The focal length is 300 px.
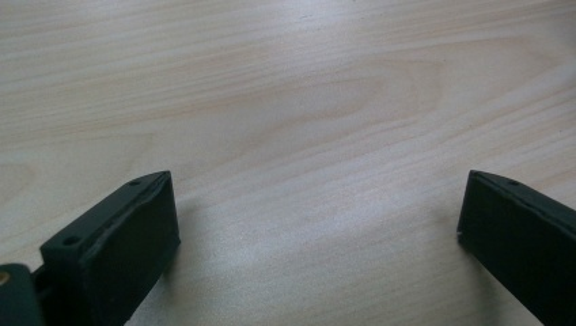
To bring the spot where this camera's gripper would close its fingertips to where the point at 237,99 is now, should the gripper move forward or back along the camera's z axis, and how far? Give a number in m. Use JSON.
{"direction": "forward", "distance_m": 0.023}

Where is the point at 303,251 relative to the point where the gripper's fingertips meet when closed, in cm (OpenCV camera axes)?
(-0.4, 2.5, -0.5)

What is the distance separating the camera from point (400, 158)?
0.408 ft

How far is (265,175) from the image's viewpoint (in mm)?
121

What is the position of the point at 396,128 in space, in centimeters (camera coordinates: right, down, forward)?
(4.8, -1.5, 13.1)

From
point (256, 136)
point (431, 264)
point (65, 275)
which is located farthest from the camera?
point (256, 136)

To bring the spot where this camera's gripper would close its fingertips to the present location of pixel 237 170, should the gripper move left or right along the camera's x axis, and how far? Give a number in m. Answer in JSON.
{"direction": "left", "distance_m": 0.031}

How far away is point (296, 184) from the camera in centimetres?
12.0

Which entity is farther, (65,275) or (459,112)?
(459,112)

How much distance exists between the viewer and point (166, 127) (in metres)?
0.129

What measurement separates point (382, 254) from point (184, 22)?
0.152 m

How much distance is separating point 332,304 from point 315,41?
125mm

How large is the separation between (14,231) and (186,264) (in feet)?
0.221

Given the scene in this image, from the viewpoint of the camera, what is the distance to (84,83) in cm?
13.9

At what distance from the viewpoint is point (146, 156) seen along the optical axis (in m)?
0.124

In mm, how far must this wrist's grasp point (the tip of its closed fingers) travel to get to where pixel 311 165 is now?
12

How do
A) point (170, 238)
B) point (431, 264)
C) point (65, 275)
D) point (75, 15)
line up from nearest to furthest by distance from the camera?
point (65, 275), point (170, 238), point (431, 264), point (75, 15)

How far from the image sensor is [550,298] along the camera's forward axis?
0.065 m

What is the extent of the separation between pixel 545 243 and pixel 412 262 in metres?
0.046

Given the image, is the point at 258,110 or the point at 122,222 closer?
the point at 122,222

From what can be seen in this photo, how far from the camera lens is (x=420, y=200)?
117 millimetres

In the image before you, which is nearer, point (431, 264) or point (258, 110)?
point (431, 264)

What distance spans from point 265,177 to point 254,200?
1.1cm

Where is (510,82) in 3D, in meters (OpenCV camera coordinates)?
(0.109, -0.040, 0.143)

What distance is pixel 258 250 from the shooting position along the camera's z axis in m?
0.108

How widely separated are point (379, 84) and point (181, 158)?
0.097m

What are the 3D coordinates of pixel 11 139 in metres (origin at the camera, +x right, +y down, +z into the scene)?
(-0.119, -0.010, 0.126)
